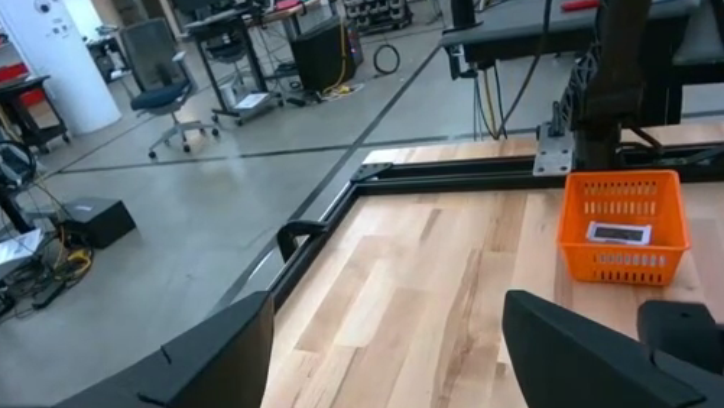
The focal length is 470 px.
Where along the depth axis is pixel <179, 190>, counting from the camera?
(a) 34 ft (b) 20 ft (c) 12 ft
(c)
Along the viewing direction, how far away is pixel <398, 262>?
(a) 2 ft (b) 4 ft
(a)
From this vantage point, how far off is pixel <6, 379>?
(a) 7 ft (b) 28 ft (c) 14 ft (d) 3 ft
(a)
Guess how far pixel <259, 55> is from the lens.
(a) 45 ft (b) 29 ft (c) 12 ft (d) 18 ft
(d)
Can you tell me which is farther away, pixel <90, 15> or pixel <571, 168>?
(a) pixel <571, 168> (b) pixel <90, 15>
(b)
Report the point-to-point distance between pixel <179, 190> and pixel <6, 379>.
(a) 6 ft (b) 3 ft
(a)
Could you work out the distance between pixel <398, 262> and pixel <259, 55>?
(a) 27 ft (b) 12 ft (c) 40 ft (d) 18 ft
(d)
